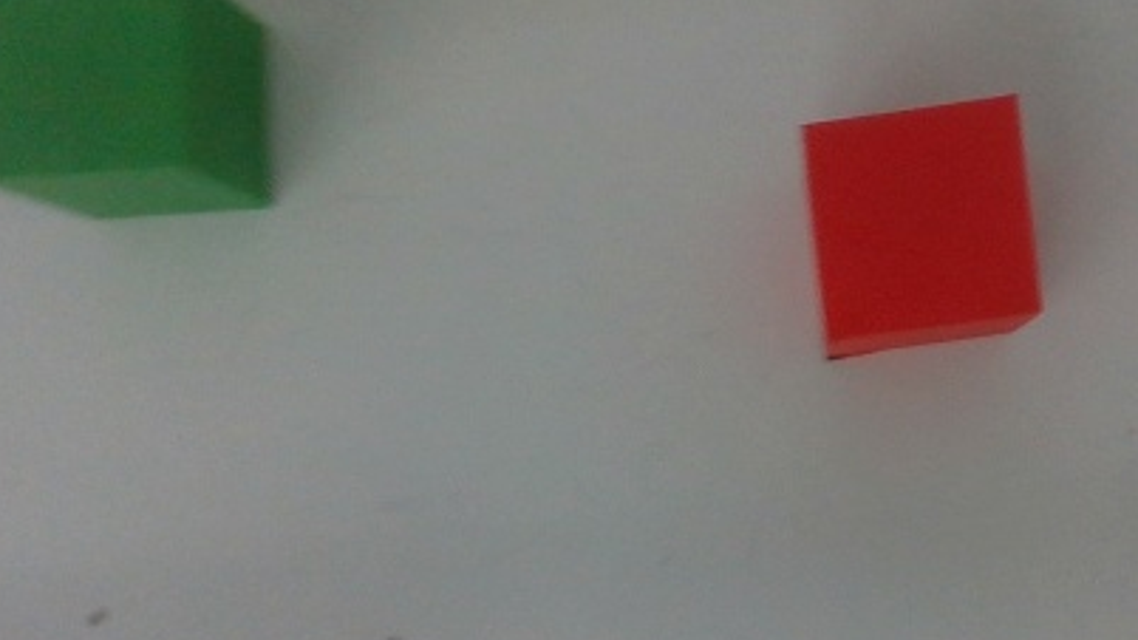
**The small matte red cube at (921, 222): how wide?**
2.0 inches

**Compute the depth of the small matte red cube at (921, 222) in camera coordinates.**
11.4 inches

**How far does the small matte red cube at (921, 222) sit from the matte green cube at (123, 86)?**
7.3 inches

